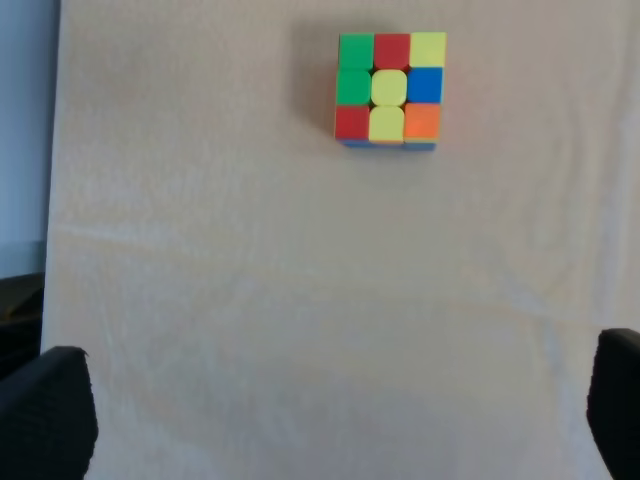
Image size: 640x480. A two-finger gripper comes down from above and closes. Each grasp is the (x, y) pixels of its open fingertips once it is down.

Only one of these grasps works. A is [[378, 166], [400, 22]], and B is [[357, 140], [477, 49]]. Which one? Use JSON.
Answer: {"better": "A", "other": "finger_hits_object"}

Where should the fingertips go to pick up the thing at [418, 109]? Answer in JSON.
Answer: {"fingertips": [[323, 95], [460, 96]]}

